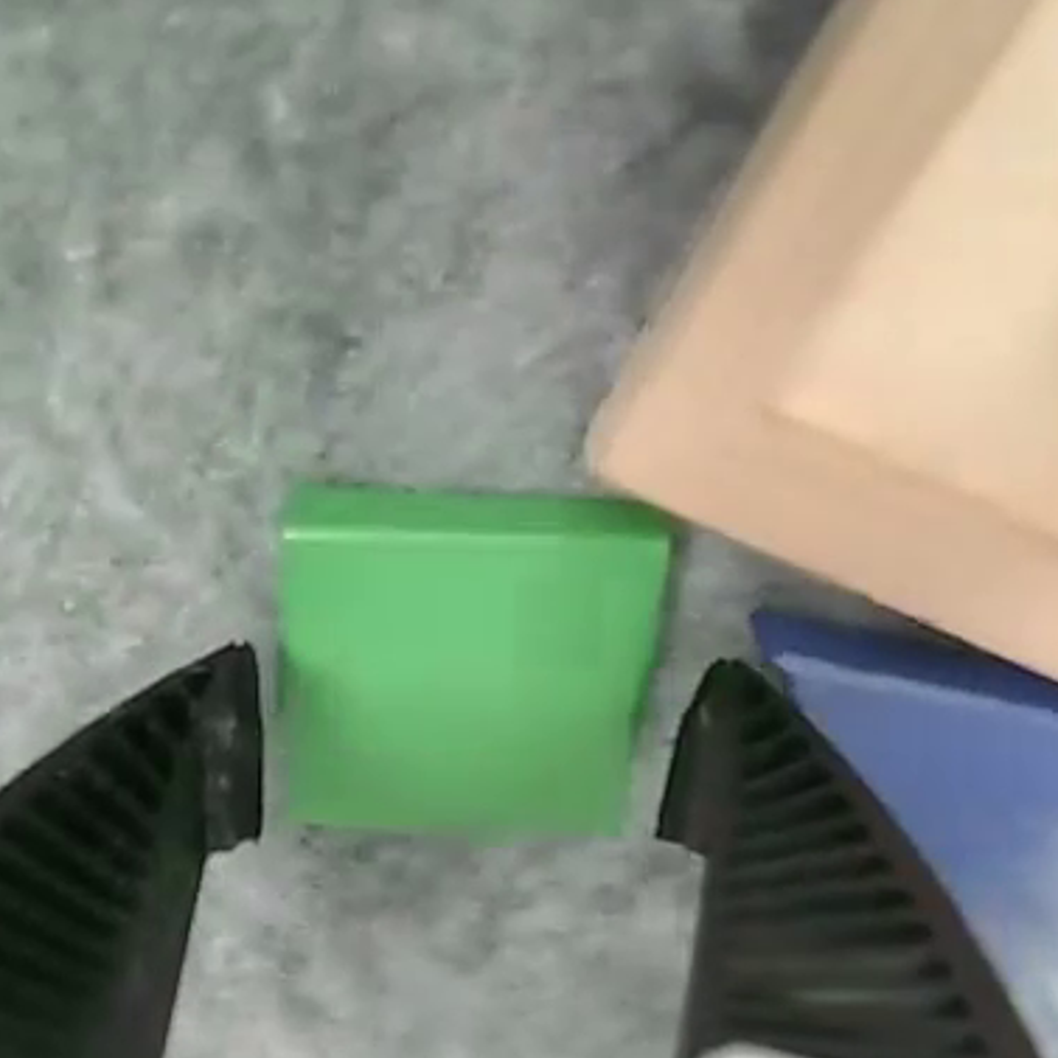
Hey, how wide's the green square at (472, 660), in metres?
Around 0.037 m.
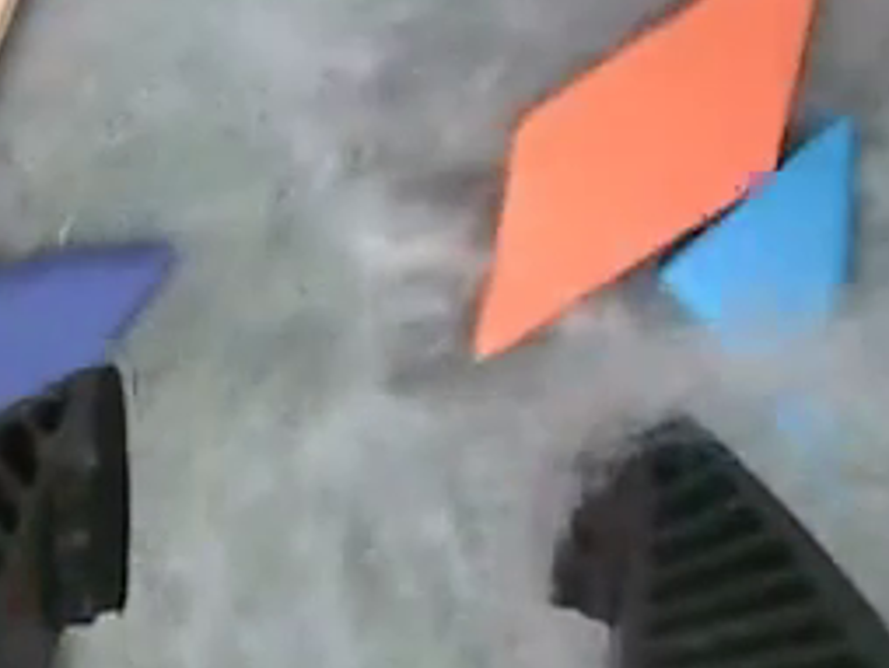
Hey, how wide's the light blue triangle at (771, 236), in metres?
Around 0.020 m.
